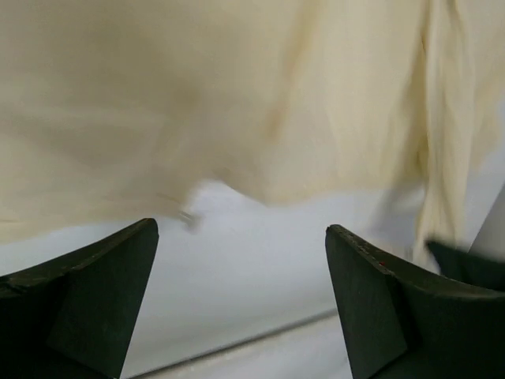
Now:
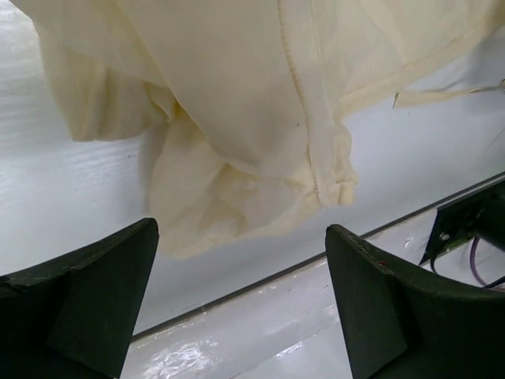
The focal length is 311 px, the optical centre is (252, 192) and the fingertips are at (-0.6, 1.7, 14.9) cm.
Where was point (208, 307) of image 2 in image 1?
[194, 361]
